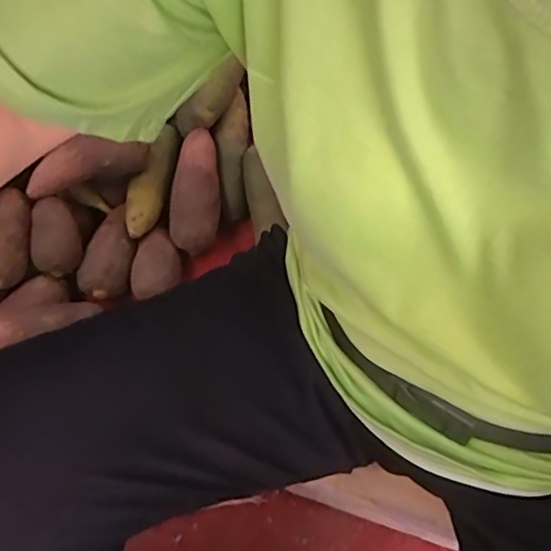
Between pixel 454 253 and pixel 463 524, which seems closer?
pixel 454 253

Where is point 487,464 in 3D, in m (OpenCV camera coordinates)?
(0.129, 0.115, 0.344)

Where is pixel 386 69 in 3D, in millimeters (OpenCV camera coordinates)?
(46, -86, 234)

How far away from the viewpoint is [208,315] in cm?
37.7

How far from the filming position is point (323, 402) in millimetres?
403

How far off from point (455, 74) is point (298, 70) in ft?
0.229

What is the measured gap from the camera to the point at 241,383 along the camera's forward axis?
1.219ft

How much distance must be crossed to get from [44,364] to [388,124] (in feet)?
0.769

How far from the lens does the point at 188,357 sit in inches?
14.20

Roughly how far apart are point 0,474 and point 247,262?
225 mm

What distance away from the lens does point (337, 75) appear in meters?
0.244

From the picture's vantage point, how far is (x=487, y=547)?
377mm

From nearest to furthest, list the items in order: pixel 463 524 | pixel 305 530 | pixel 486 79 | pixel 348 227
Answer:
1. pixel 486 79
2. pixel 348 227
3. pixel 463 524
4. pixel 305 530

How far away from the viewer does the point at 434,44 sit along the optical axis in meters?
0.214

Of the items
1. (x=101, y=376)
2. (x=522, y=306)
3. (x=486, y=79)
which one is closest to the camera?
(x=486, y=79)

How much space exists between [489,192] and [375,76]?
6.9 cm

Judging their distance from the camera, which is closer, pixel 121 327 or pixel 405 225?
pixel 405 225

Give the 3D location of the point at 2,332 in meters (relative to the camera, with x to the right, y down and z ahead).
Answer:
(-0.355, 0.075, 0.733)

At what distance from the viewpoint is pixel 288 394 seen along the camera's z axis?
1.266 ft

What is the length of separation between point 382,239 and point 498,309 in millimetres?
65

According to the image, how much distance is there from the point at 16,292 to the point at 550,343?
74.4 cm

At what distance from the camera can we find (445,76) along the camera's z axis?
8.64 inches

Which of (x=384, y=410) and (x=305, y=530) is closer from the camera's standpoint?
(x=384, y=410)
